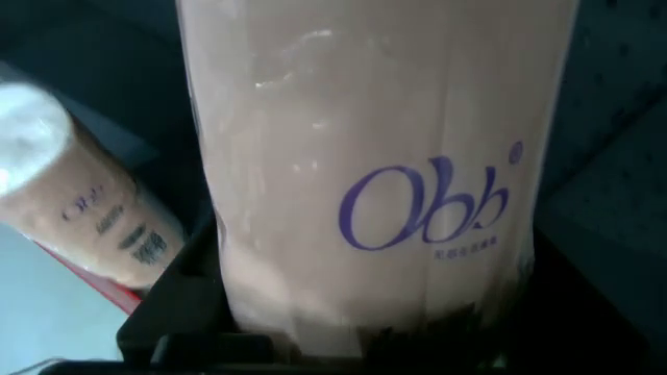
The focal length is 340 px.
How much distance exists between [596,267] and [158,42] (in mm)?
633

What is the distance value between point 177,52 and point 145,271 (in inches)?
14.01

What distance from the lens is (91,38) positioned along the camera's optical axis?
1.816 ft

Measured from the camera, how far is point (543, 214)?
1.137 feet

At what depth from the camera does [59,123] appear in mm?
199

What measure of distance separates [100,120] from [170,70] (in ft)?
0.387

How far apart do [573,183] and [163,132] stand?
47.2 cm

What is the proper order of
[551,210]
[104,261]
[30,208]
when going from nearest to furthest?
1. [30,208]
2. [104,261]
3. [551,210]

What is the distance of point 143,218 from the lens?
10.70 inches

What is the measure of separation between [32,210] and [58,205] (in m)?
0.012

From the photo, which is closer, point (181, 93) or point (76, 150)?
point (76, 150)

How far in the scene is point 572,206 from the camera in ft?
1.084

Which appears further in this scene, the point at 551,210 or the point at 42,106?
the point at 551,210

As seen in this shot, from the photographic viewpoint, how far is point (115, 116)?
0.470 m

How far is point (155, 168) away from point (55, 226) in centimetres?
22.3

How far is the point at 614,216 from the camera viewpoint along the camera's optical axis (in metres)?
0.312

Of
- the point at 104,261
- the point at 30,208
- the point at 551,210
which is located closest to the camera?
the point at 30,208

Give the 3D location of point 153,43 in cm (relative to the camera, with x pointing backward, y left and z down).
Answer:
(-53.1, 27.4, -22.7)

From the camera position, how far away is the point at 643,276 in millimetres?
312

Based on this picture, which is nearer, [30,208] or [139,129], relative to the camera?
[30,208]

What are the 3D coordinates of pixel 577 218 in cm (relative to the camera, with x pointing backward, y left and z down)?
(-33.0, -24.1, 2.9)

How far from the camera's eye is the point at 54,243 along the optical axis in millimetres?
218

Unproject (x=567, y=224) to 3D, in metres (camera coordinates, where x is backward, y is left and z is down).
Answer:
(-0.335, -0.235, 0.035)
